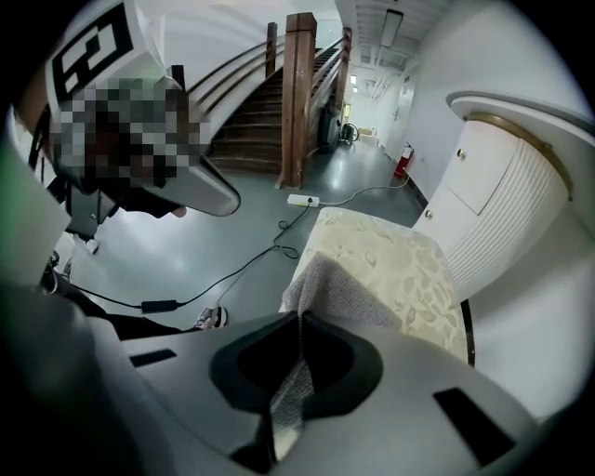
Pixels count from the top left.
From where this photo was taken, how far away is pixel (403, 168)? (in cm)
156.2 centimeters
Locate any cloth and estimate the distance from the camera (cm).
(339, 293), 11.9 centimeters
